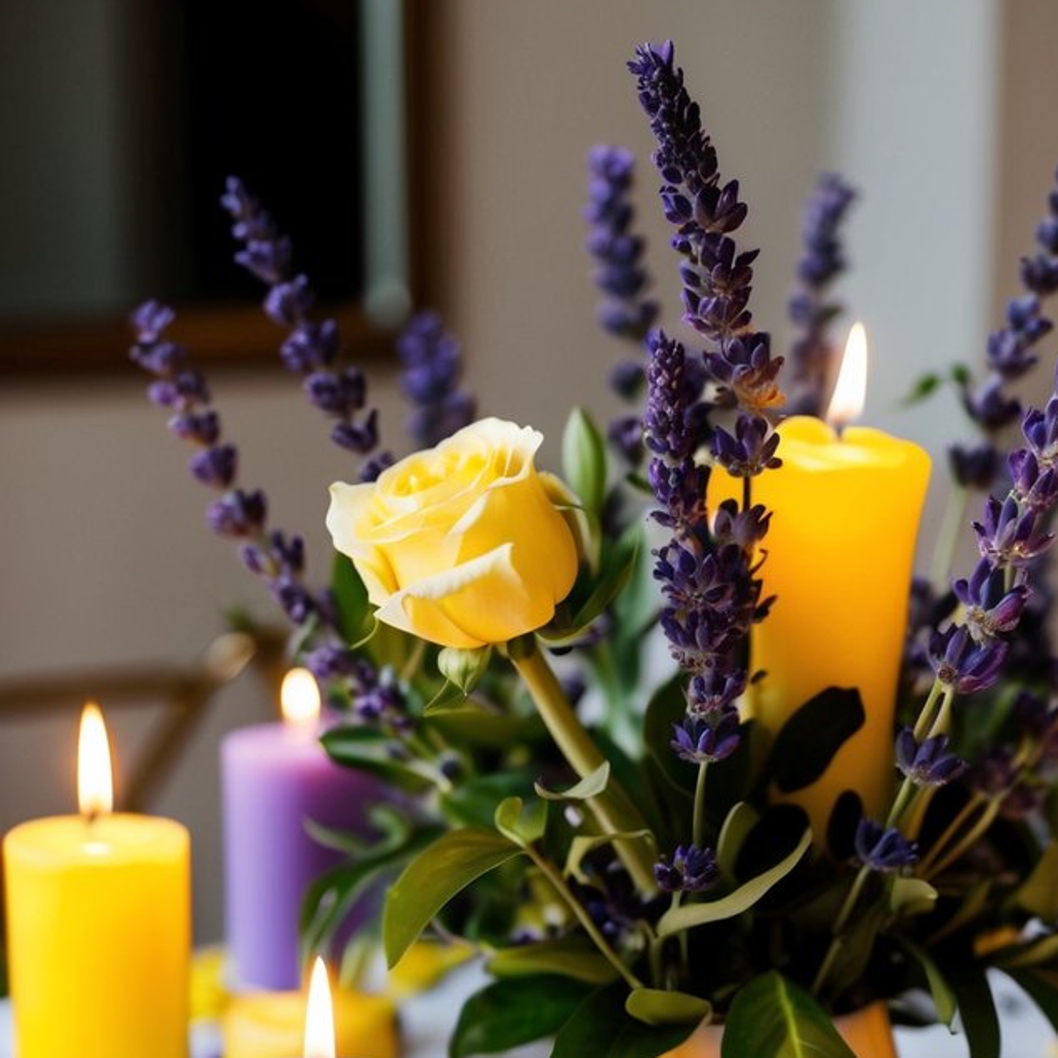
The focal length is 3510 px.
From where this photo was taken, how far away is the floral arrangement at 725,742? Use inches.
about 42.0 in
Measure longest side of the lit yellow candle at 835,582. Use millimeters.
about 163 mm
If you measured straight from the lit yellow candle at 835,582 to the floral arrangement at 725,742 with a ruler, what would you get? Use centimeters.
about 10.2 cm
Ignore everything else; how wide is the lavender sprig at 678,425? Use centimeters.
about 3.6 cm
